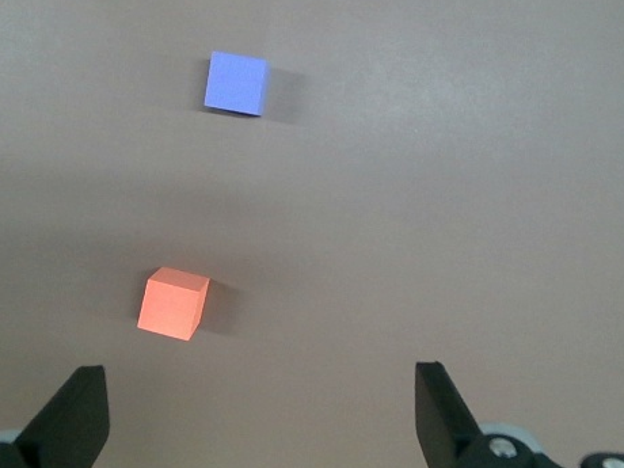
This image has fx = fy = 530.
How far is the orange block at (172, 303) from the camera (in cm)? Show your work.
Physical size ≈ 7.3 cm
Edge pixels: (165, 333), (181, 272)
Apparent size = √((181 - 165)² + (333 - 272)²) = 63 px
Depth = focal length × physical size / apparent size = 530 × 7.3 / 63 = 61.4 cm
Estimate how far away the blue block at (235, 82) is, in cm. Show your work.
Physical size ≈ 6.2 cm
Edge pixels: (210, 78), (266, 88)
Apparent size = √((266 - 210)² + (88 - 78)²) = 57 px
Depth = focal length × physical size / apparent size = 530 × 6.2 / 57 = 57.6 cm
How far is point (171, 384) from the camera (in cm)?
67.3
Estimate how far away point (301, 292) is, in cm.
65.1
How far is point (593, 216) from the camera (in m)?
0.62
